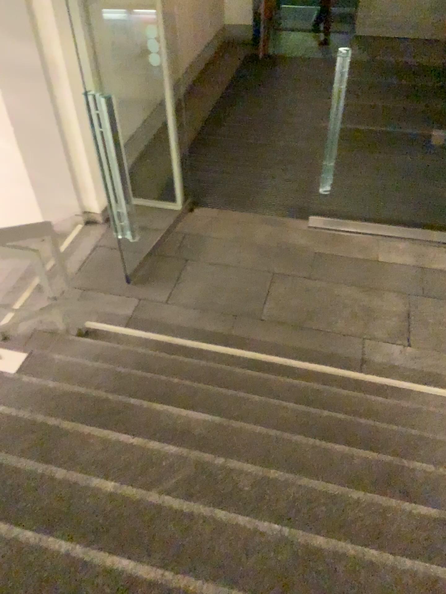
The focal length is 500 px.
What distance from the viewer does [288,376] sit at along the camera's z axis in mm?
3135

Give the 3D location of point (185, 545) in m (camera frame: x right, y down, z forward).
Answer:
(-0.12, 0.87, 1.71)

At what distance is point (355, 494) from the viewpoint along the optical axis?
2.04 m

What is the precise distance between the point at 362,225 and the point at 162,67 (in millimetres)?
2236

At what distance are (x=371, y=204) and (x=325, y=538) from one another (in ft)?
12.3

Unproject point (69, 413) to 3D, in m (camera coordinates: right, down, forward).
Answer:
(-0.74, 0.59, 2.41)

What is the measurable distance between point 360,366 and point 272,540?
1.82m

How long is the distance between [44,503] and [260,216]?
348cm

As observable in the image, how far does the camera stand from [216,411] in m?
2.61

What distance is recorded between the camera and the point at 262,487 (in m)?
2.04

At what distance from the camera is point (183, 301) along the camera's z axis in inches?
157

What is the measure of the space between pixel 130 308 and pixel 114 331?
0.38 meters

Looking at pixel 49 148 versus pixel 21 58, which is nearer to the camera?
pixel 21 58

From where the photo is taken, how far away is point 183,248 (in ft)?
14.7

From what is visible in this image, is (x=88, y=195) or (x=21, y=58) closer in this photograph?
(x=21, y=58)

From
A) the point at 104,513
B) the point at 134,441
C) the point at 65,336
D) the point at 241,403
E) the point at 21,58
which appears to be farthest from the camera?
the point at 21,58

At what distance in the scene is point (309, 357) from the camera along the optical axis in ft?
11.3

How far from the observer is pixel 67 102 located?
4012mm

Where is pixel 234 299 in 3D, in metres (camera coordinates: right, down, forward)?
(0.10, 0.07, 3.98)

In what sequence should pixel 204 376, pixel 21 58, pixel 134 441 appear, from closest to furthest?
pixel 134 441, pixel 204 376, pixel 21 58

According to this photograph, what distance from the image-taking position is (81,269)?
4.30 metres

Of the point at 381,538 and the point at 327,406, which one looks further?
the point at 327,406

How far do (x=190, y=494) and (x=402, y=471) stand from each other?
0.99 metres
